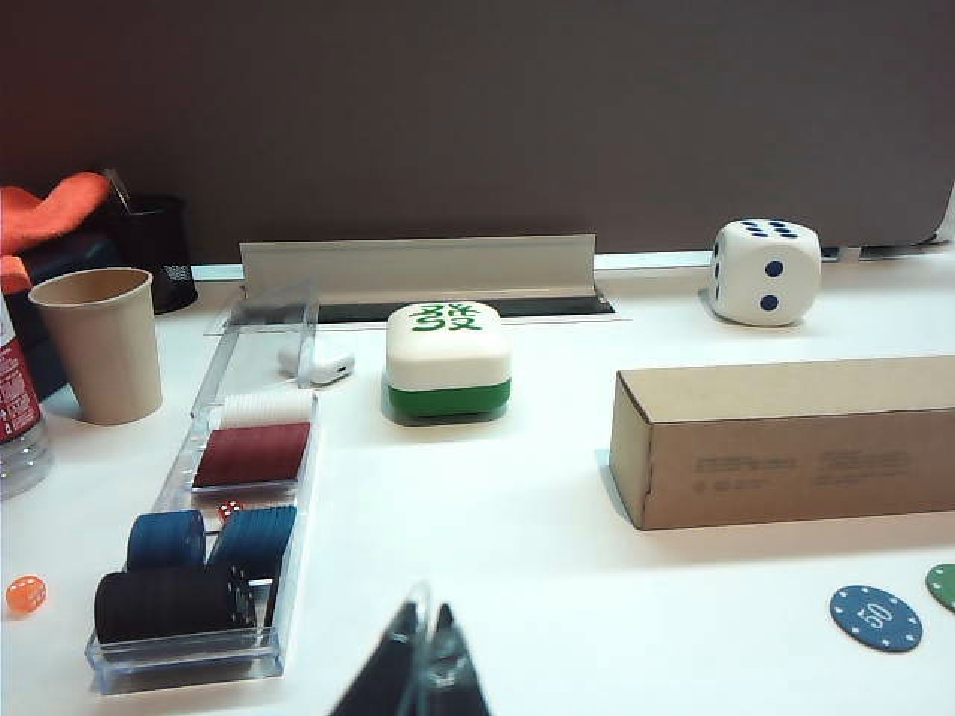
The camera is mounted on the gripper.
- Tallying items from right to left across the image, does the blue chip at (870, 615) get tallied before the paper cup at (97, 312)?
Options: no | yes
- yes
- If the paper cup at (97, 312) switched sides relative to the gripper, would it end up on the camera's left?
Options: no | yes
- no
